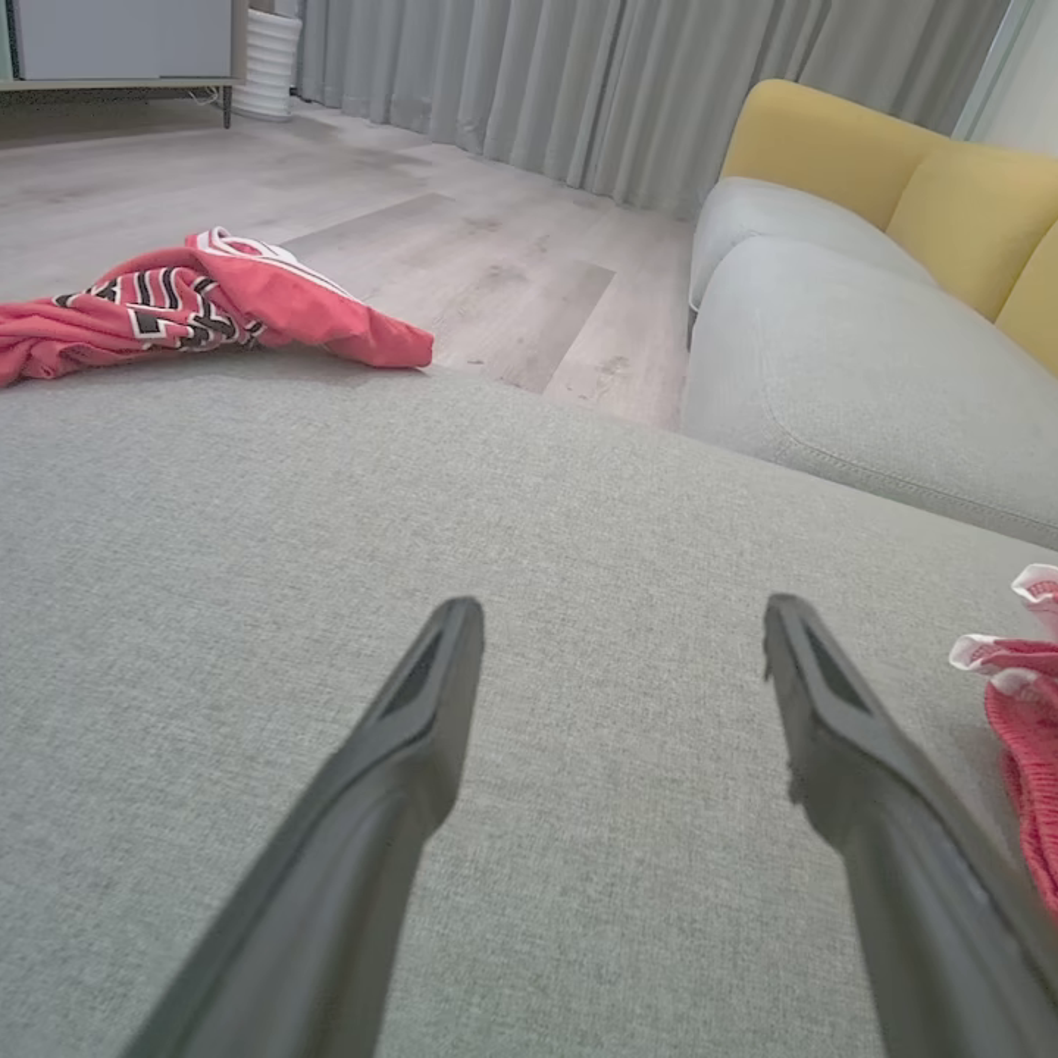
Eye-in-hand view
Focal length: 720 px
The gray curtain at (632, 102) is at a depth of 325.2 cm.
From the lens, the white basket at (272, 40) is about 258.1 cm away.
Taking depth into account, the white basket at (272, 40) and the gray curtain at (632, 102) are 151.2 cm apart.
